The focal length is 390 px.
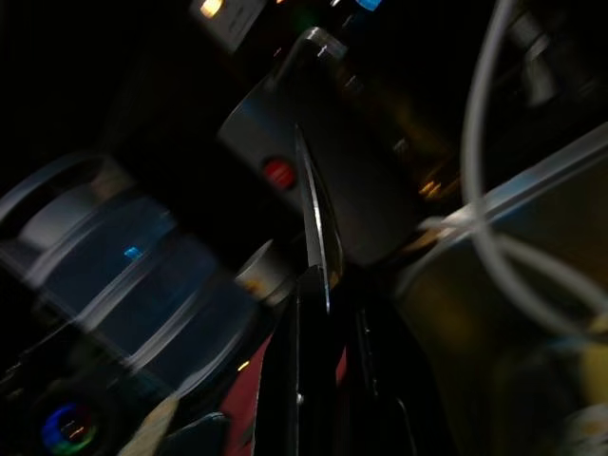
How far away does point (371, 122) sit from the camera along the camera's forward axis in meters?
0.417

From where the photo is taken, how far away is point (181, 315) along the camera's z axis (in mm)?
585

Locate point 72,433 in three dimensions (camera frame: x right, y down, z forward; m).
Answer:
(-0.362, 0.331, 0.589)

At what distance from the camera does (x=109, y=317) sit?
1.891ft

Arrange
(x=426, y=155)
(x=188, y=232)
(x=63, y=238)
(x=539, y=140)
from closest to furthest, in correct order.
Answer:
(x=539, y=140) → (x=426, y=155) → (x=63, y=238) → (x=188, y=232)

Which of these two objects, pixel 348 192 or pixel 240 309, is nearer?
pixel 348 192

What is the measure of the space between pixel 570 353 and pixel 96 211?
650 millimetres

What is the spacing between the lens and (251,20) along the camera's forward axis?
18.40 inches

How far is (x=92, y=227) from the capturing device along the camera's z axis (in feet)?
1.911

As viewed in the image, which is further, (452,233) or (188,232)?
(188,232)

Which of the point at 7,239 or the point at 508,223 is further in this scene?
the point at 7,239

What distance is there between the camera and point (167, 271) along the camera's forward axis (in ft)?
1.987

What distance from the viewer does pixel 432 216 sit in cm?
43.3

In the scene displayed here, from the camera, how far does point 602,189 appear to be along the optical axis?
33.6cm

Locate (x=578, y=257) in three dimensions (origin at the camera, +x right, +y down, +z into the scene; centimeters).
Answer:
(26.5, 3.6, 37.0)

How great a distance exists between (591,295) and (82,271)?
0.627 m

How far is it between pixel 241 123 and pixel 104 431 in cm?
53.4

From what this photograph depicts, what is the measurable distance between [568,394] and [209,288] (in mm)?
482

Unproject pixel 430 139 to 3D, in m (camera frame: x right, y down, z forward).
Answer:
(0.136, -0.089, 0.415)

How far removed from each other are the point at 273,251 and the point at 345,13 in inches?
13.83

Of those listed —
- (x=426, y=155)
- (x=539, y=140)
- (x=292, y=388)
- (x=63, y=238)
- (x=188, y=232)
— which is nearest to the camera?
(x=292, y=388)

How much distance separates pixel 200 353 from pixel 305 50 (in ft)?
1.566

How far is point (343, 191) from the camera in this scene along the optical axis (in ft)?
1.368
